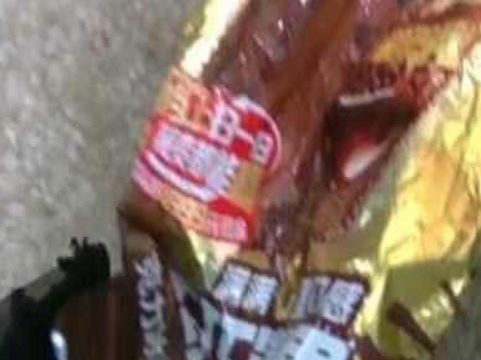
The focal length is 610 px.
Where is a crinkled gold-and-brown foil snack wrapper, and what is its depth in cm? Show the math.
Position in the image: (332, 228)
Edge pixels: (150, 115), (476, 257)
Apparent size = √((476 − 150)² + (257 − 115)²) = 356 px
Real size ≈ 5.9 cm
Depth = focal length × real size / apparent size = 610 × 5.9 / 356 = 10.1 cm
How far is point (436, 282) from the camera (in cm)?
10.0
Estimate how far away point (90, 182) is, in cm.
12.7
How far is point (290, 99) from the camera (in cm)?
10.6
